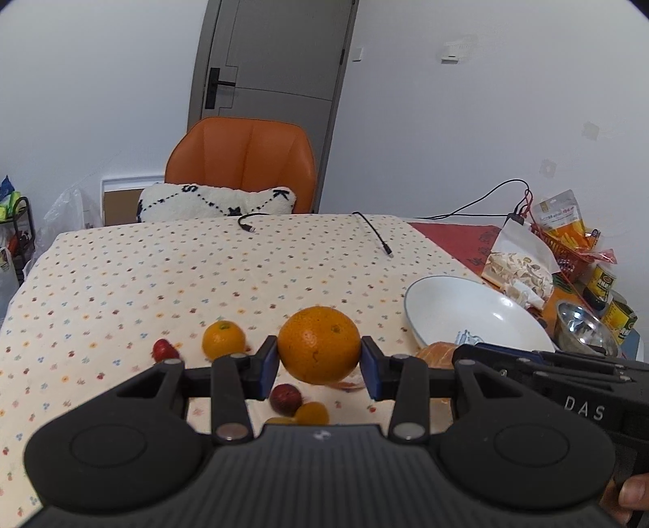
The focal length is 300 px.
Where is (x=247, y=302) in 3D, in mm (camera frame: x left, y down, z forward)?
(83, 35, 331)

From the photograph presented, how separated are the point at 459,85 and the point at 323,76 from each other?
932 millimetres

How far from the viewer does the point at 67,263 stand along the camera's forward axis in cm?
31.2

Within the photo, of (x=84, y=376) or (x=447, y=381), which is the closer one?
(x=447, y=381)

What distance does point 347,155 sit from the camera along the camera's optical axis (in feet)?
5.507

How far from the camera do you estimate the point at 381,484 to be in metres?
0.044

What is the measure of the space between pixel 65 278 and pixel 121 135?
1.395m

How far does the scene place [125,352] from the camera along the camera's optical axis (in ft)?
0.753

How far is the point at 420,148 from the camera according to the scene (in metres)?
1.190

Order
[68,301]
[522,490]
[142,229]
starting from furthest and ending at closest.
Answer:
[142,229]
[68,301]
[522,490]

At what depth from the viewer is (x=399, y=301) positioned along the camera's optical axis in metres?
0.388

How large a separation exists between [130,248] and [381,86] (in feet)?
4.750

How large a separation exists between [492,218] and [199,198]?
95.8 centimetres

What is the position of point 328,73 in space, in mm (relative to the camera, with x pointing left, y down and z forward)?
(-42, -1205, 1559)

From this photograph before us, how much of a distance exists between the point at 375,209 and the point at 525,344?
126.8cm

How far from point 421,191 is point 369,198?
37.4 cm

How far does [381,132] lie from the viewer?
1.393 m

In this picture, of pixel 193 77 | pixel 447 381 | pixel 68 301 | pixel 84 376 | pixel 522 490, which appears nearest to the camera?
pixel 522 490

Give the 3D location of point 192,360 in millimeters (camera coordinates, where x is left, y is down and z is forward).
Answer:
(115, 79, 244)

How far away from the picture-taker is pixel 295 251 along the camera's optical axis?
0.460 metres

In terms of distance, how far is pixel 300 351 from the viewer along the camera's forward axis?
13.1cm

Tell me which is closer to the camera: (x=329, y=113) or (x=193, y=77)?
(x=193, y=77)

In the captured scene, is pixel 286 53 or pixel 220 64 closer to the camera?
pixel 220 64
